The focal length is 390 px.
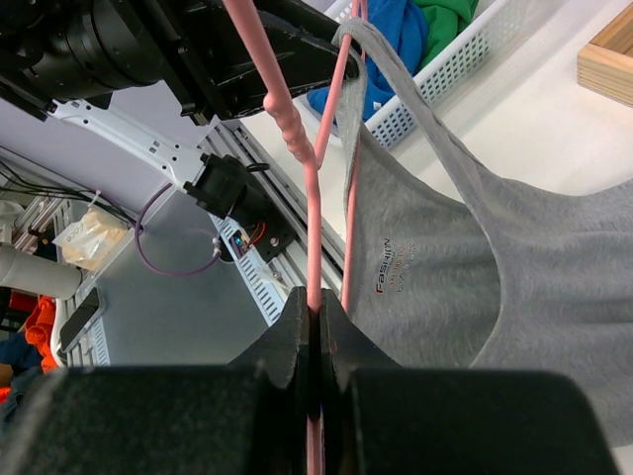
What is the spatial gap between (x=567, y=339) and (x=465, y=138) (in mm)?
284

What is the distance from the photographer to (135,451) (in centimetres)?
2.9

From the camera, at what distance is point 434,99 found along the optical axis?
53.4 cm

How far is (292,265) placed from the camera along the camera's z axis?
1.957 ft

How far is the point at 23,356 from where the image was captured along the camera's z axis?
1297 mm

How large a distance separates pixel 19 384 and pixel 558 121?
5.040 feet

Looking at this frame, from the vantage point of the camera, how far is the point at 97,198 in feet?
2.650

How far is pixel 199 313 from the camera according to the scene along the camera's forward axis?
665 mm

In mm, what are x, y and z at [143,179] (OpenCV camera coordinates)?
(-395, -139, 861)

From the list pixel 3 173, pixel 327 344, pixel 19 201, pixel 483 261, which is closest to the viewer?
pixel 327 344

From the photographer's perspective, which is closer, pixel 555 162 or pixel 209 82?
pixel 209 82

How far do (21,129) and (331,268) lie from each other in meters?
0.607

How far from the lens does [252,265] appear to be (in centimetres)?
64.0

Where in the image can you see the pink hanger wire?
[310,257]

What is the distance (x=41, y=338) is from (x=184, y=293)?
0.616 meters

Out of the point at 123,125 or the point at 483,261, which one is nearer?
the point at 483,261

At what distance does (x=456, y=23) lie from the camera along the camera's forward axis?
1.706ft

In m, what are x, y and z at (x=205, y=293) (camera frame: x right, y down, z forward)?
(-0.201, 0.090, 0.676)
